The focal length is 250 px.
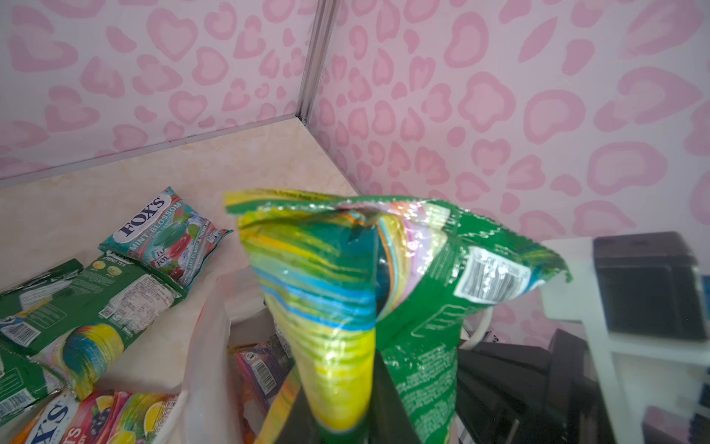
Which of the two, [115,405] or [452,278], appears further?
[115,405]

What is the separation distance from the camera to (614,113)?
12.55 inches

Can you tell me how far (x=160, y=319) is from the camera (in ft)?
1.237

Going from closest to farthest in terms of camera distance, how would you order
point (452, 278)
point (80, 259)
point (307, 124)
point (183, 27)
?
point (452, 278) < point (80, 259) < point (183, 27) < point (307, 124)

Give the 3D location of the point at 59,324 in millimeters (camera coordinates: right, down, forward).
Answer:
(-337, 113, 291)

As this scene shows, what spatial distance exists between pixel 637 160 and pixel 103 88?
79.0 centimetres

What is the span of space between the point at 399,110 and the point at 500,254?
19.85 inches

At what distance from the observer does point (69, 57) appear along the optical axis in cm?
35.6

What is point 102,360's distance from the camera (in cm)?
29.5

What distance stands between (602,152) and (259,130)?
25.65 inches

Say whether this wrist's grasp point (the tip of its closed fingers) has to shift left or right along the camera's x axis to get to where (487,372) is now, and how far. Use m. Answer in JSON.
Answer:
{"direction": "right", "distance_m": 0.083}

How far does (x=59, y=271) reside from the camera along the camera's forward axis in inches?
13.73

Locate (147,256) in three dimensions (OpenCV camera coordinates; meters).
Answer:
(-0.310, 0.051, 0.388)

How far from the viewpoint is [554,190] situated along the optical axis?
1.295 ft

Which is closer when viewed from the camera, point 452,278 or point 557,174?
point 452,278

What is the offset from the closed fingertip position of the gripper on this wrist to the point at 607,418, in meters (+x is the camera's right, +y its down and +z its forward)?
(0.123, 0.035, 0.022)

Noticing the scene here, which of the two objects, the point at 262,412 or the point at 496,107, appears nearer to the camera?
the point at 262,412

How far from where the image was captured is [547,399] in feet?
0.411

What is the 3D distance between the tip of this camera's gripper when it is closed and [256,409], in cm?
27.7

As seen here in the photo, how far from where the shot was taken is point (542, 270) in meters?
0.094

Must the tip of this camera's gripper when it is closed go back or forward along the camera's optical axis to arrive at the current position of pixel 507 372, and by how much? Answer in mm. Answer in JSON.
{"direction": "forward", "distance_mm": 48}

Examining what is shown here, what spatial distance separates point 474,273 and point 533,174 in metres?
0.425

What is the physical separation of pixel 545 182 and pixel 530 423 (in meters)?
0.389

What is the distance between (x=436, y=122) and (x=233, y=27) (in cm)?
41.8

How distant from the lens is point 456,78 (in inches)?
16.99

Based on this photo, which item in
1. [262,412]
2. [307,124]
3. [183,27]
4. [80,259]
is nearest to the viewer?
[262,412]

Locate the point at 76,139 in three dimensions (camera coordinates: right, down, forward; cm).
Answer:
(-47.2, -13.4, 43.4)
